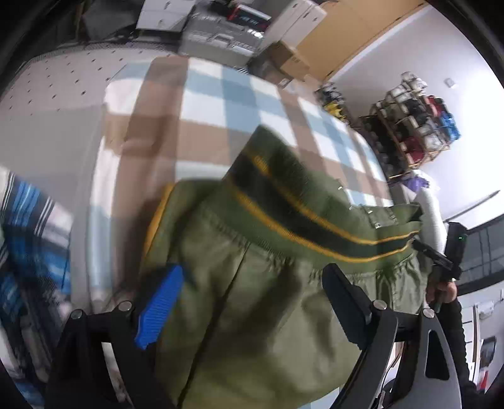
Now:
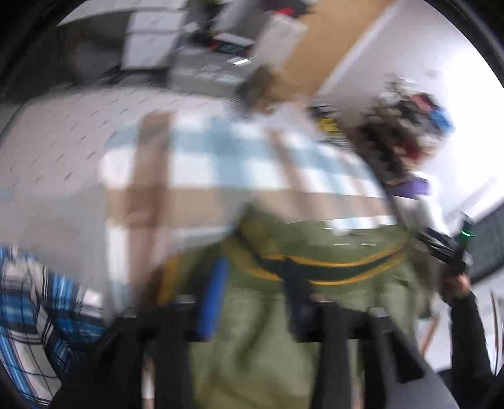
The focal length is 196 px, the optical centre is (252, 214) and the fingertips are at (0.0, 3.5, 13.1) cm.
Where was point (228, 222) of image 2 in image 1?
[232, 161]
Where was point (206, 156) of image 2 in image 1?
[215, 100]
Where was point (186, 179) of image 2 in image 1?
[192, 116]
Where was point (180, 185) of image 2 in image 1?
[186, 120]
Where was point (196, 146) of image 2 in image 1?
[207, 89]
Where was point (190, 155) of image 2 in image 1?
[200, 96]
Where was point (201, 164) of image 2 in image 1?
[210, 106]
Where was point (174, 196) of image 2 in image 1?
[178, 129]
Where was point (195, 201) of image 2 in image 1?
[199, 137]
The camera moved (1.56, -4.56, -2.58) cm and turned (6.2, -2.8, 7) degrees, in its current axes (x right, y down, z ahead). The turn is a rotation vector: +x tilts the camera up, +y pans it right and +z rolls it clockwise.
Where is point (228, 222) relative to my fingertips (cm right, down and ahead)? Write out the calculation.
Match in image 1: (232, 161)
Lens distortion: small
Corrected for the turn = (232, 161) rotated by (-6.2, 2.8, -7) degrees = (237, 185)
Shift in y = 185 − 222 = -37 px
Pixels from centre = 185 − 214 = -29 px
Depth = (focal length × move down − pixels from centre × move ahead) / shift = (196 × (-4.56) − (-29) × (-2.58)) / (-37) = (-893.76 − 74.82) / (-37) = -968.58 / (-37) = 26.2 cm
Right of the camera = (x − centre x) × depth / focal length = (228 − 252) × 26.2 / 196 = -3.2 cm
Down from the camera = (y − centre y) × depth / focal length = (222 − 214) × 26.2 / 196 = 1.1 cm
From the fingertips = (right, down, depth) − fingertips = (-3.2, 1.1, 26.2) − (0.0, 3.5, 13.1) = (-3.2, -2.4, 13.1) cm
Would closing now pinch that exact spot? no
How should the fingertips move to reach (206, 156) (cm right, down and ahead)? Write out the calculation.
Match in image 1: (215, 100)
Lens distortion: too large to triangulate
Depth ≈ 31.8 cm
Right of the camera ≈ -8.0 cm
Down from the camera ≈ -9.8 cm
From the fingertips = (right, down, depth) − fingertips = (-8.0, -9.8, 31.8) − (0.0, 3.5, 13.1) = (-8.0, -13.3, 18.7) cm
Would closing now pinch that exact spot? no
